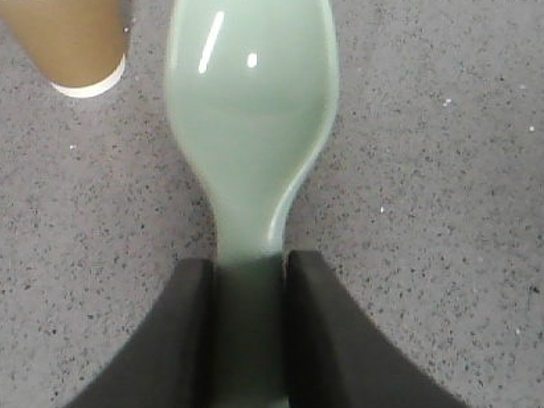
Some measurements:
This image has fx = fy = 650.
Okay, the spot at column 191, row 225 versus the spot at column 264, row 300: which one's closer to the camera? Answer: The spot at column 264, row 300.
Okay, the spot at column 473, row 56 versus the spot at column 249, row 370: which one's closer to the camera? Answer: The spot at column 249, row 370.
What's the distance to the spot at column 99, row 65 from the camera position? Answer: Roughly 0.429 m.
